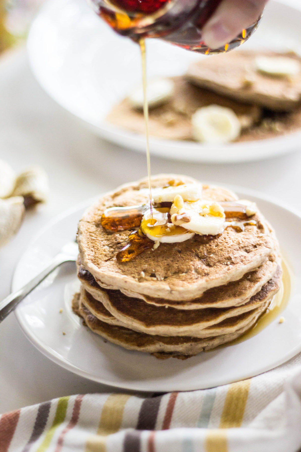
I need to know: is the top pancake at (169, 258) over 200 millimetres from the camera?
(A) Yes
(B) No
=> (A)
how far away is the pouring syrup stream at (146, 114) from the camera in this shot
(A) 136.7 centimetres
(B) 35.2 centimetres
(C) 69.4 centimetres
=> (B)
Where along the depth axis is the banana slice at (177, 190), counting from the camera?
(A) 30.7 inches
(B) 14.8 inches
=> (B)
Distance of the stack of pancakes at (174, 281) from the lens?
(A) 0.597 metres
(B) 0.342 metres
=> (B)
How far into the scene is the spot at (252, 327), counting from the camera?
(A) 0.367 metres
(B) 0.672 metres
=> (A)
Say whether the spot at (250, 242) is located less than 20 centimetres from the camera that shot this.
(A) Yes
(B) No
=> (B)
